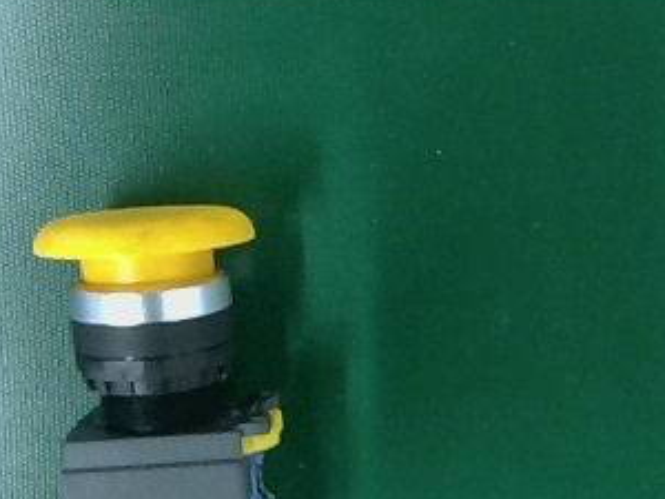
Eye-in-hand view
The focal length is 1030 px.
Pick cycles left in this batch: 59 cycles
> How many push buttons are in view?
There is one push button.
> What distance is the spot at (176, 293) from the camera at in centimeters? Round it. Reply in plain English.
Somewhere near 18 cm.
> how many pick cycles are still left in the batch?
59 cycles
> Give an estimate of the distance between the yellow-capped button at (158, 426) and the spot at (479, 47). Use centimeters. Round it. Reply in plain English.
9 cm
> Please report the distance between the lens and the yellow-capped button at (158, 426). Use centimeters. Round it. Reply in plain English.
Approximately 18 cm.
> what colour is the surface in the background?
Green
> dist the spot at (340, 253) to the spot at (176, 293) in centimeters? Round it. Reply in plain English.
That's roughly 4 cm.
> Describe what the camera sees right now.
A mushroom-style push button with a yellow cap, a silver ring and a black body sits at the lower left on a plain green surface.
